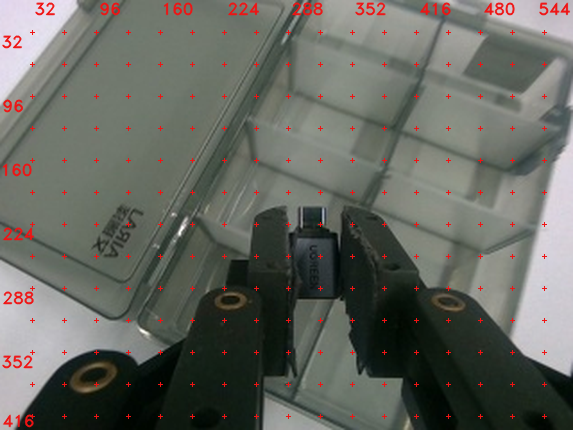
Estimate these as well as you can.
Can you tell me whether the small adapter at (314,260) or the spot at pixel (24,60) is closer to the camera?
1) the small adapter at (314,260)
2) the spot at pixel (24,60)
1
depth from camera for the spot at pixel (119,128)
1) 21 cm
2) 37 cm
1
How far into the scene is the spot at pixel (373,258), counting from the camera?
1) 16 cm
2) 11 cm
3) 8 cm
3
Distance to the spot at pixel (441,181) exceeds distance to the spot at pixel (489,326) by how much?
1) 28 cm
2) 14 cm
2
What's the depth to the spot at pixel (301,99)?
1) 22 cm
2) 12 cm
1
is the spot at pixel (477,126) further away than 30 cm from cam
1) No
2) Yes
1
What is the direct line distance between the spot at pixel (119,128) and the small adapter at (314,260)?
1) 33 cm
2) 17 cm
2
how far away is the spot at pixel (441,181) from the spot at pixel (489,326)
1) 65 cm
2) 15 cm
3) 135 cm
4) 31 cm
2
